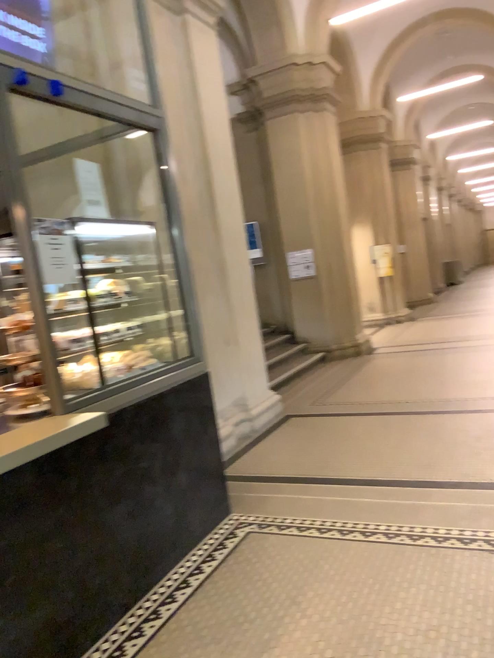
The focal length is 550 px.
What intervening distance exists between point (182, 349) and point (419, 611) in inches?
83.4

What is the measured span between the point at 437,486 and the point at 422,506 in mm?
301

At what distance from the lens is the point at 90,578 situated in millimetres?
2395

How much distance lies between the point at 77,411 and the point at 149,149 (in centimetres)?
249

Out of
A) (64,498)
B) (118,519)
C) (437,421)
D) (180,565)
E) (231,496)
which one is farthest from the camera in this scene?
(437,421)

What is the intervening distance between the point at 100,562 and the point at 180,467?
2.45 feet

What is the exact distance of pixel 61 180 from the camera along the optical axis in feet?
13.2

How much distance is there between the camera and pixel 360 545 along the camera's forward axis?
283 cm

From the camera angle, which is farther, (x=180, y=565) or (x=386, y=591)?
(x=180, y=565)

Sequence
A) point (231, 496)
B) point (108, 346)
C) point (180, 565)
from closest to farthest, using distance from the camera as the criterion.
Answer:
point (180, 565) < point (108, 346) < point (231, 496)

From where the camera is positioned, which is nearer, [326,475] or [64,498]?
[64,498]

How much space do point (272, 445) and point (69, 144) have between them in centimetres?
281

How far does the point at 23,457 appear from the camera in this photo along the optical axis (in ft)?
6.36

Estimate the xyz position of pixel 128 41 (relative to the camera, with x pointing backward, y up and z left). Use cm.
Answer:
(-408, 213, 89)

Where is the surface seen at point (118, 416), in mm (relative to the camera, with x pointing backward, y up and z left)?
(-2664, -434, 629)

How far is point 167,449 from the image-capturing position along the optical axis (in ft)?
9.83

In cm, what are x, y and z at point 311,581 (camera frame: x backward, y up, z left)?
(-258, -119, -30)

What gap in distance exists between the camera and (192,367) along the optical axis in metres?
3.32

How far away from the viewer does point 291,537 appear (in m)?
3.03

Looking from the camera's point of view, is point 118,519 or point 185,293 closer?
point 118,519

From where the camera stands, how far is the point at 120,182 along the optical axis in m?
4.14

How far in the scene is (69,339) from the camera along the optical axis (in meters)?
2.84

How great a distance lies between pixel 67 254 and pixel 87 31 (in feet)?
7.78
